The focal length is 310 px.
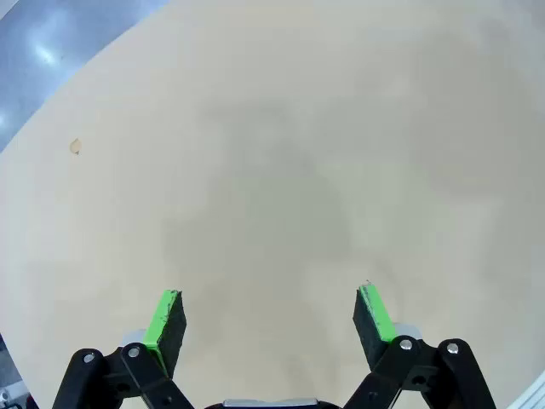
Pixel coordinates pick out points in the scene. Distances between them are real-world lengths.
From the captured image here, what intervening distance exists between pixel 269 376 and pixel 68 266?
231 mm

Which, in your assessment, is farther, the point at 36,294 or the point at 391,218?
the point at 36,294

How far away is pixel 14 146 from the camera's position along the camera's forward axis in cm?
30.3

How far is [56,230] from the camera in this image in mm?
280

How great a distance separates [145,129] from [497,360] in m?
0.42

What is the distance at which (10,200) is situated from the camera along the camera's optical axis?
0.29m

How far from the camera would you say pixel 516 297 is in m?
0.23

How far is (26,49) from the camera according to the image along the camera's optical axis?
1455 mm

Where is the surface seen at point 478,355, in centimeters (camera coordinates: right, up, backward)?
(19.6, -13.9, -22.4)

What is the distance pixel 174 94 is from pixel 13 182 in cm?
24.9

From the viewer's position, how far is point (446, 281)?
0.779 feet

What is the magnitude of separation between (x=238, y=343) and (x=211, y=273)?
0.07 m

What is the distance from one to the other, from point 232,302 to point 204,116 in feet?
0.56

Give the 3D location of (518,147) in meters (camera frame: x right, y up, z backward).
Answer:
(0.254, 0.064, -0.243)

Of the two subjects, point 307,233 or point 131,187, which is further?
point 131,187

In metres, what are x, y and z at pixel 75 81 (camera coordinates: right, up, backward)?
(-0.241, 0.157, -0.302)

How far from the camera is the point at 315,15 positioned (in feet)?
0.92

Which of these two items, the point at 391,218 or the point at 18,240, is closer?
the point at 391,218

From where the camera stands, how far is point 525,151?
24.1cm

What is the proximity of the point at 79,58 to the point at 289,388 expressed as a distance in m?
1.87

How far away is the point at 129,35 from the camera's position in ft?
0.99
